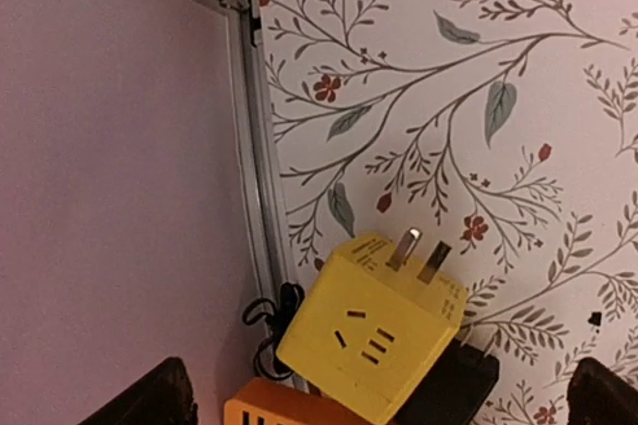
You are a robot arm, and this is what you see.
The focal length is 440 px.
gap fingertips the yellow cube plug at pixel (378,318): 0.074 meters.
